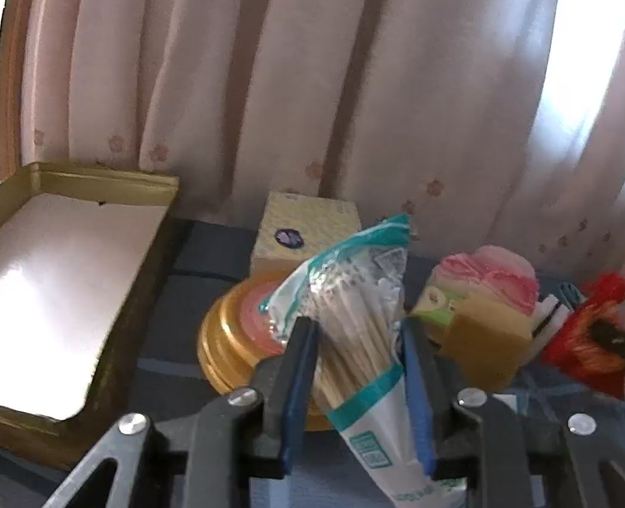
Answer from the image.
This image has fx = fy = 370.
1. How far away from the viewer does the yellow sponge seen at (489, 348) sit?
Roughly 21.7 cm.
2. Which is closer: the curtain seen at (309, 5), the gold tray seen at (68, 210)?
The curtain.
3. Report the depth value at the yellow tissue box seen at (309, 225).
Roughly 30.5 cm.
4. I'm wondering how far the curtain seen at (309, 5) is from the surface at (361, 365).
Roughly 29.0 cm.
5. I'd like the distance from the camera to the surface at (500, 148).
Roughly 34.0 cm.
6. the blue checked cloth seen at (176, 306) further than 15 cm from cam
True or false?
True.
